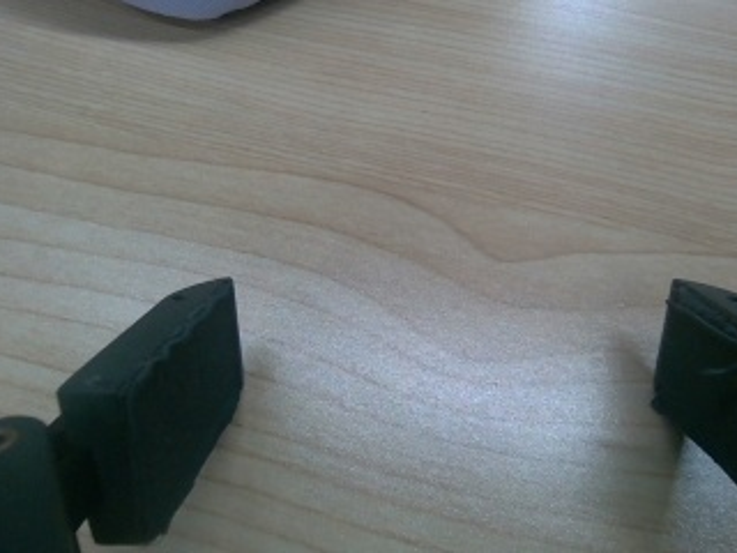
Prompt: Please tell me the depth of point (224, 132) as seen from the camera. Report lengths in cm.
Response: 13.5cm

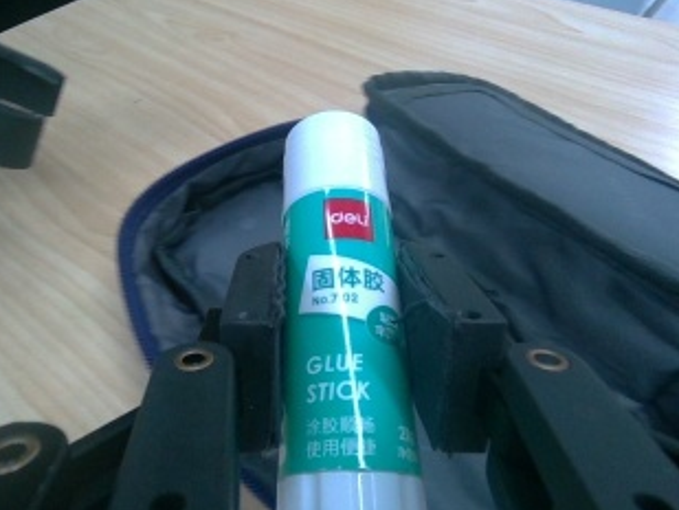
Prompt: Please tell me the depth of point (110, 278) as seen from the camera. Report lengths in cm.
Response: 21.3cm

